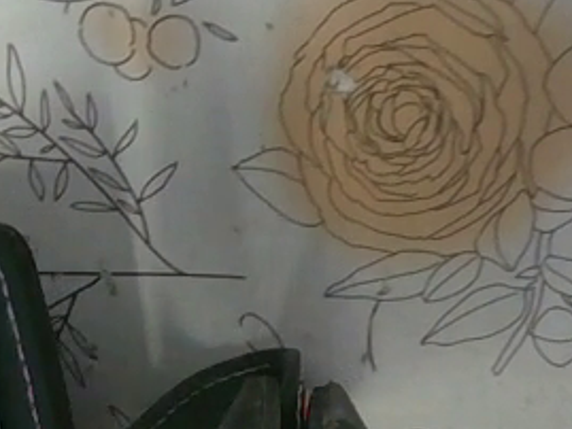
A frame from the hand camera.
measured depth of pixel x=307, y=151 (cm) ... 14
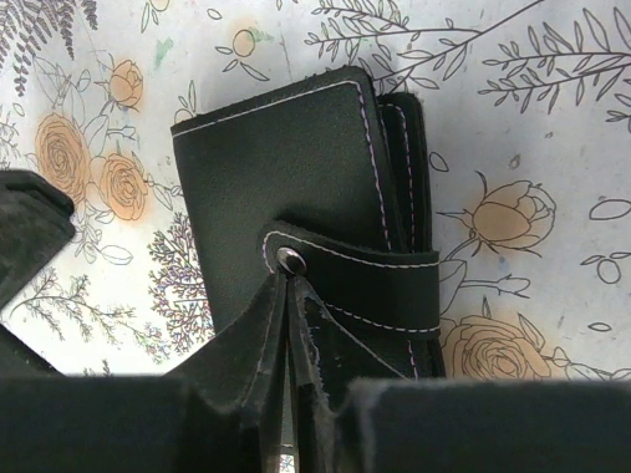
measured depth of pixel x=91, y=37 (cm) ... 20
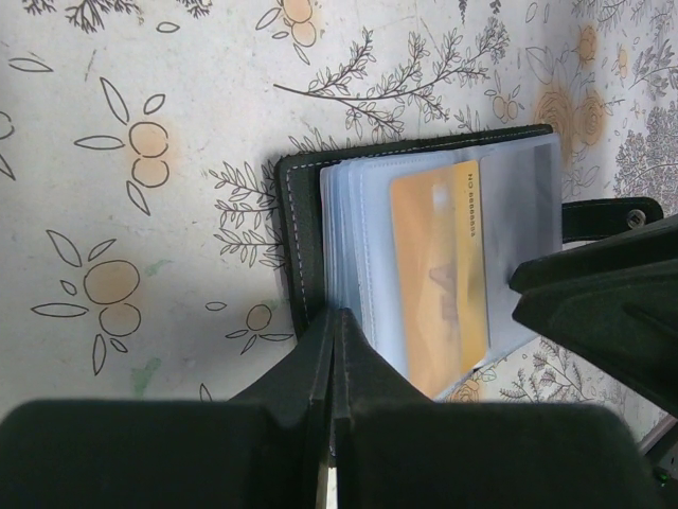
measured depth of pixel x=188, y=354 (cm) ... 13
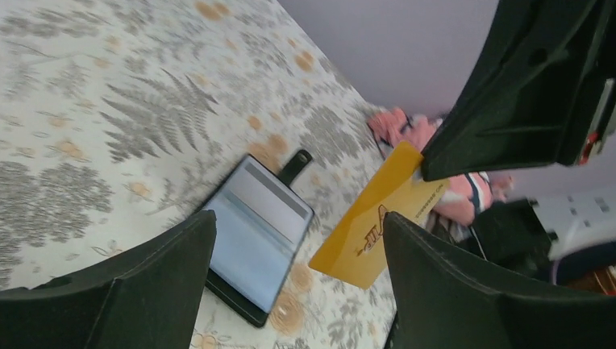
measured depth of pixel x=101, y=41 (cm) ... 34
